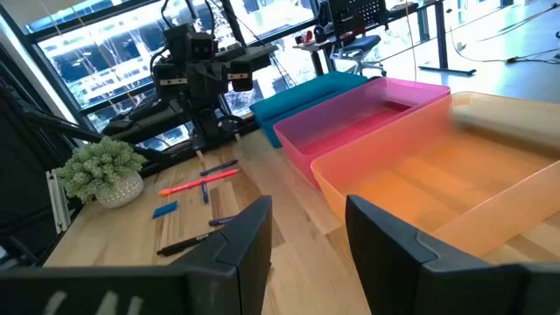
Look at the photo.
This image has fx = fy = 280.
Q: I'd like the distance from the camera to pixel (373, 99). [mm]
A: 607 millimeters.
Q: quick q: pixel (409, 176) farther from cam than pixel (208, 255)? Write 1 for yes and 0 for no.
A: 1
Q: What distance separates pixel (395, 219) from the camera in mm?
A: 83 millimeters.
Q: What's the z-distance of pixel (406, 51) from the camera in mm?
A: 3581 millimeters.
